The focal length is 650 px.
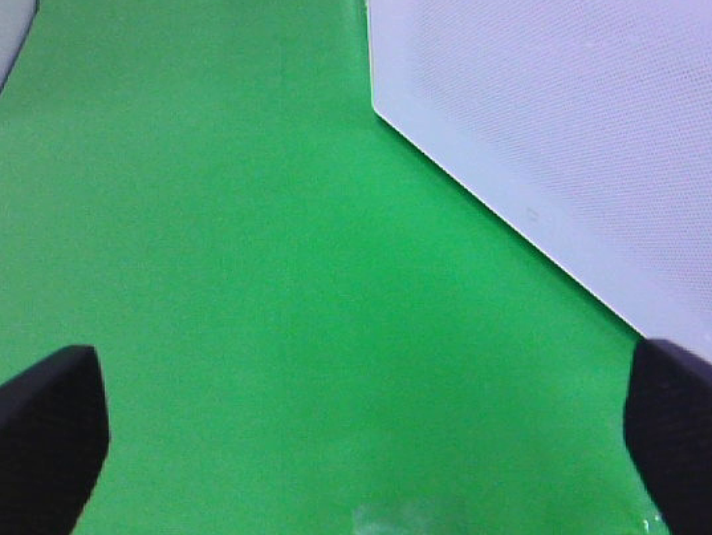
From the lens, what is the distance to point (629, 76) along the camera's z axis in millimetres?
316

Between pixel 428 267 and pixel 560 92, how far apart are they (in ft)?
0.506

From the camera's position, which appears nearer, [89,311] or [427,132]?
[89,311]

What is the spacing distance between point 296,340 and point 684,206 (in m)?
0.241

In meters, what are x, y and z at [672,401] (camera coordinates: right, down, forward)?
(0.051, 0.021, 0.107)

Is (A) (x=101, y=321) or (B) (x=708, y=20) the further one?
(A) (x=101, y=321)

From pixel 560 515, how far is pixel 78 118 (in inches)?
19.70

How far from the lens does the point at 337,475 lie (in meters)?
0.375

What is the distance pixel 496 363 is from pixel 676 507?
30.6 centimetres

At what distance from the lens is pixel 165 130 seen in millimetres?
571

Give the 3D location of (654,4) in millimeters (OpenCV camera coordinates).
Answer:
(133, -117, 284)

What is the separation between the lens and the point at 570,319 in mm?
428

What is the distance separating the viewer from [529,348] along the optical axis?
41.6 centimetres

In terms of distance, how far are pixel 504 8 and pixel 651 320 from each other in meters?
0.204

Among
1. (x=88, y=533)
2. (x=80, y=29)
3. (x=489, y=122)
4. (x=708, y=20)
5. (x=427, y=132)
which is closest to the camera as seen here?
(x=708, y=20)

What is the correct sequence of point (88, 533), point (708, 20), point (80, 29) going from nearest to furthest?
1. point (708, 20)
2. point (88, 533)
3. point (80, 29)

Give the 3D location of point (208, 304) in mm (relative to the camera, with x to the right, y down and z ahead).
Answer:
(-100, 25, 452)

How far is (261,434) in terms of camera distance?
1.287 feet

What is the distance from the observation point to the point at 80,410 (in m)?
0.113

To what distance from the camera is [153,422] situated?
402 millimetres

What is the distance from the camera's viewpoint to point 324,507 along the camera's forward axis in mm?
365

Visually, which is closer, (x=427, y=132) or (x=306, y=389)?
(x=306, y=389)

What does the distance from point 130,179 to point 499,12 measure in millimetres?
323
